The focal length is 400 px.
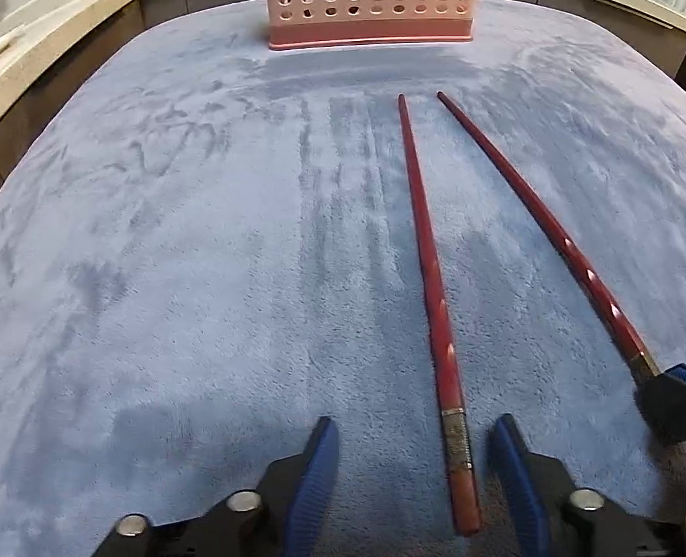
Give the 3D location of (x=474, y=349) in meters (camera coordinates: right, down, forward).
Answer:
(0.046, 0.025, 0.134)

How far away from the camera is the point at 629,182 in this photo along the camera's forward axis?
0.187 metres

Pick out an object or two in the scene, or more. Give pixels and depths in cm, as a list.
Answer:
- blue-grey plush cloth [151, 286]: 16.1 cm

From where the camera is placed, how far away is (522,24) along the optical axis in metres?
0.363

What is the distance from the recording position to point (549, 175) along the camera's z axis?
0.190 m

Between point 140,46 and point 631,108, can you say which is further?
point 140,46

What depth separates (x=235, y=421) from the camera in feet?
0.410

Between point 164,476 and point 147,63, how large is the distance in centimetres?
39.0

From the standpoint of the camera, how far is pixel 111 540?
2.38 inches

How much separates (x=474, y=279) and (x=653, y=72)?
433 mm

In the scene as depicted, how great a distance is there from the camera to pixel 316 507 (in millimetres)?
88

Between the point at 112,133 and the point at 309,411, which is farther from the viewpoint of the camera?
the point at 112,133

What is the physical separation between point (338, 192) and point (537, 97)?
0.569 feet

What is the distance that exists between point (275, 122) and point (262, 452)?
7.31 inches

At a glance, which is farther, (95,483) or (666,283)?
(666,283)

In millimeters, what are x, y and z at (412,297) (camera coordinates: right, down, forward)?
(26, 7, 149)

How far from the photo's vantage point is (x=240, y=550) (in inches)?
2.38

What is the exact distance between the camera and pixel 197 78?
28.6 centimetres
